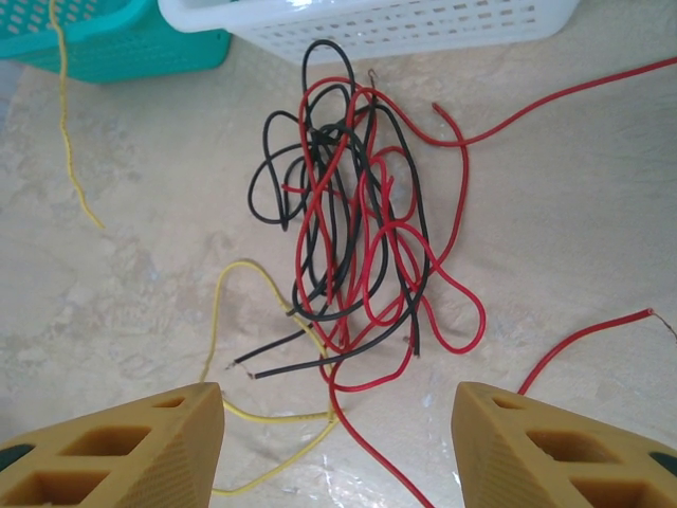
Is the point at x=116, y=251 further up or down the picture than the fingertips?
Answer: up
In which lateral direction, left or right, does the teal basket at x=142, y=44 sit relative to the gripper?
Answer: left
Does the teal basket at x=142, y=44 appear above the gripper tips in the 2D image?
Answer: yes
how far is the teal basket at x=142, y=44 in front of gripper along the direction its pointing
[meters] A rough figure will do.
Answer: 0.29 meters
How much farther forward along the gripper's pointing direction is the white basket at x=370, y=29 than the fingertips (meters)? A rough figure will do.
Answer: 0.21 meters
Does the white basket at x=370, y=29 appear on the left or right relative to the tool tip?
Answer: right
